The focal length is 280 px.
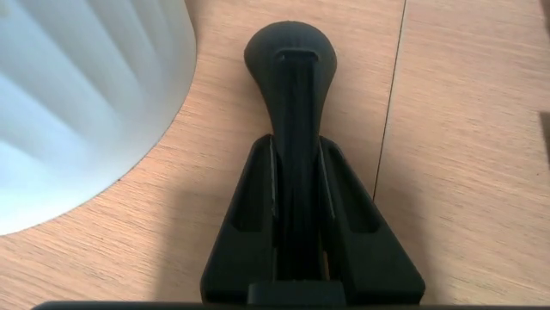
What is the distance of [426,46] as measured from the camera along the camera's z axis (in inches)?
6.01

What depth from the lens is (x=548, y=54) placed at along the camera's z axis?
0.148 m

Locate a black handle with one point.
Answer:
(290, 60)

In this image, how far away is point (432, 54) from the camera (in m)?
0.151
